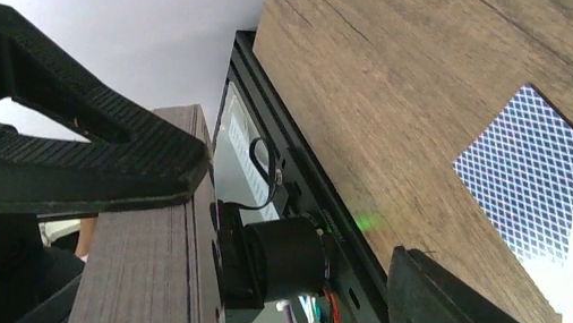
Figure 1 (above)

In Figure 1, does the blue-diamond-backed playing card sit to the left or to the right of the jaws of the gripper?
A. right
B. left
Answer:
A
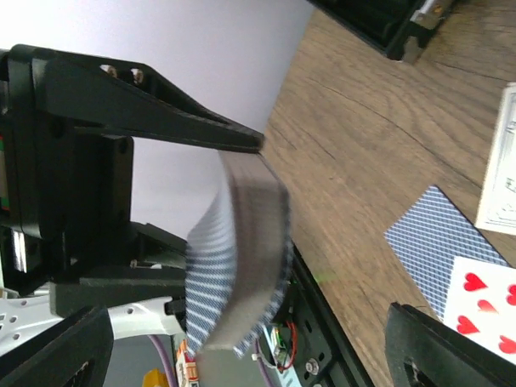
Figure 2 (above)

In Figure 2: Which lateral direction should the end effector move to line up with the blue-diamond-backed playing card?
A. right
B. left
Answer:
A
